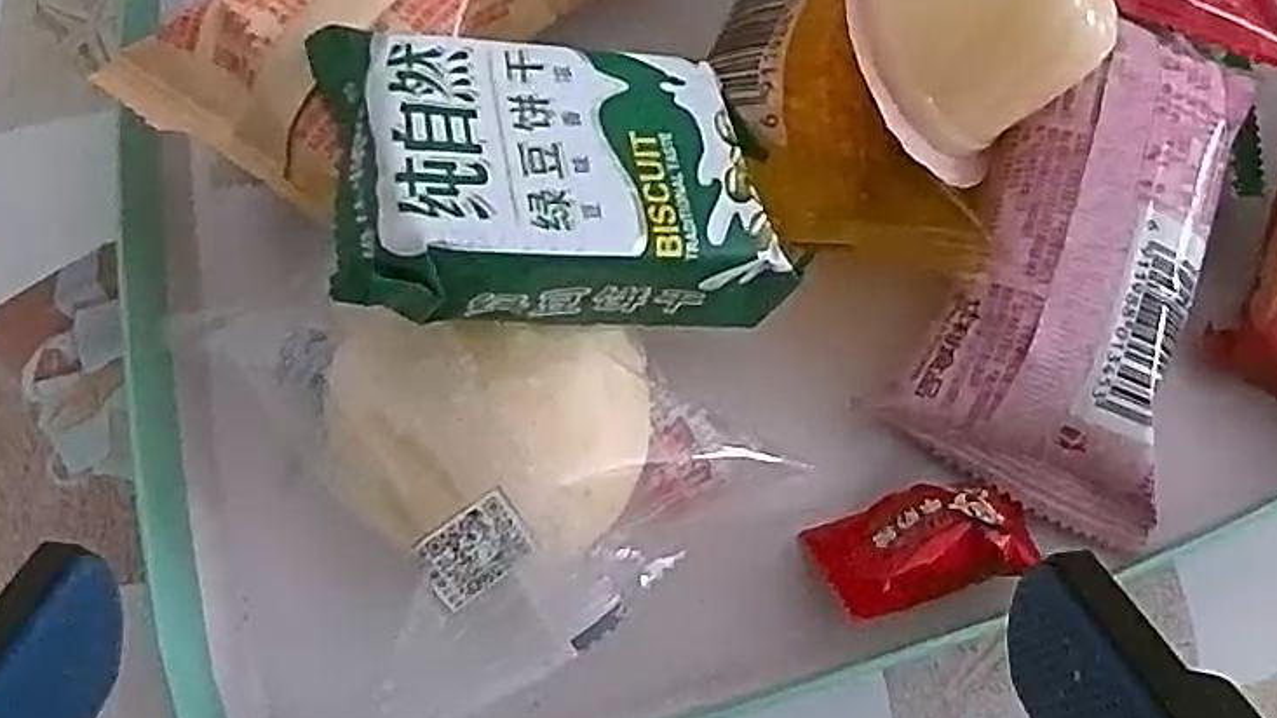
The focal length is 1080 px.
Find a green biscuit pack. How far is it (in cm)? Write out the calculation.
Position in the image: (513, 178)
Edges: (342, 172), (750, 181)
Size in pixels = sqrt((750 - 342)**2 + (181 - 172)**2) = 408 px
True size ~ 6.3 cm
Distance = focal length * true size / size in pixels = 1080 * 6.3 / 408 = 16.7 cm
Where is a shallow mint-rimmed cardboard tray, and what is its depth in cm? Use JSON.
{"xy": [279, 603], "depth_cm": 19.7}
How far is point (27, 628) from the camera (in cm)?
8.5
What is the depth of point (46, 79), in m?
0.27
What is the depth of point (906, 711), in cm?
18.0
